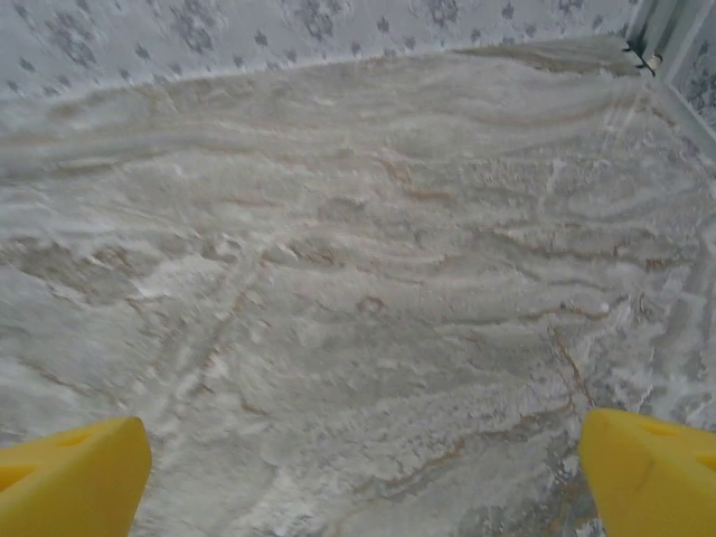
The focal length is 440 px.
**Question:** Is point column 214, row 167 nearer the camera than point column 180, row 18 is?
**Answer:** yes

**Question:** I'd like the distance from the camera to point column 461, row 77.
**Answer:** about 37.0 centimeters

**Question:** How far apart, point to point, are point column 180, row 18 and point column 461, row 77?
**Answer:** about 25.9 centimeters

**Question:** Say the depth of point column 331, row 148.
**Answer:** about 32.9 centimeters

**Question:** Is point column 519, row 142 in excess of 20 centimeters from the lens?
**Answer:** yes

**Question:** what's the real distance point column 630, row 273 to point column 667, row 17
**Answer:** about 30.2 centimeters

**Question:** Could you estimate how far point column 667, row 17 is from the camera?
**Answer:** about 39.0 centimeters

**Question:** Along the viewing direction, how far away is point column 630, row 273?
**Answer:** about 24.1 centimeters

